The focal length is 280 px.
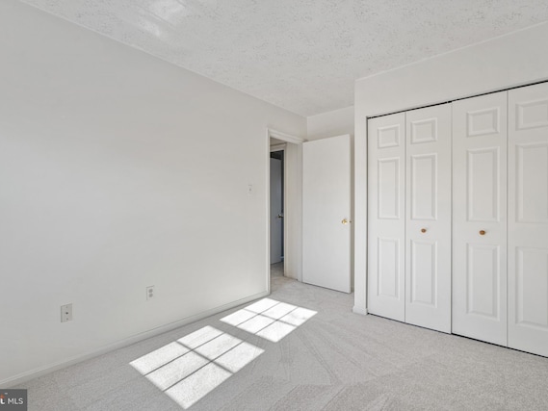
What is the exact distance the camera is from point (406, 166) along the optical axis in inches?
114

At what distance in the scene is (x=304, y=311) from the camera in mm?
3203

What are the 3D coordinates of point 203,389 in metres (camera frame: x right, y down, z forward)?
(-0.46, 1.20, 1.84)

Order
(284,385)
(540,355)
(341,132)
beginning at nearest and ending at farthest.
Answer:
(284,385) → (540,355) → (341,132)

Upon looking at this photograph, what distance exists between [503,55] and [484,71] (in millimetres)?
154

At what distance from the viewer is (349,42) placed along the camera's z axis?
2433mm

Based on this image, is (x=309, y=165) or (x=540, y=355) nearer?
(x=540, y=355)

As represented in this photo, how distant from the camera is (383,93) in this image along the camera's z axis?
3.01 metres

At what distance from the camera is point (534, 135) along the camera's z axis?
228cm

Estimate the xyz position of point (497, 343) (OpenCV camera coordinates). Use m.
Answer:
(1.88, 1.16, 2.42)

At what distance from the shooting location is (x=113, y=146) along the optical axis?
91.8 inches

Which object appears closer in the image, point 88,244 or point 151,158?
point 88,244

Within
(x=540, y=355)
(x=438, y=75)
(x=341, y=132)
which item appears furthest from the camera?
(x=341, y=132)

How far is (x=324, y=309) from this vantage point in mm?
3270

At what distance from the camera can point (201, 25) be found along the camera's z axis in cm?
218

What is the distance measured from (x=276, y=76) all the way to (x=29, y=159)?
2319 mm

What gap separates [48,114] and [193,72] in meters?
1.39

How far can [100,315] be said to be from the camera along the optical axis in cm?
225

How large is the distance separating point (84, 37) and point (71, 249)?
1.64 m

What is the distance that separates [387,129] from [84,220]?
296cm

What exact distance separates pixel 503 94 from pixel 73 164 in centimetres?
350

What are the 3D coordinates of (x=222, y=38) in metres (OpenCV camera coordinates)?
(-0.43, -1.39, 2.36)
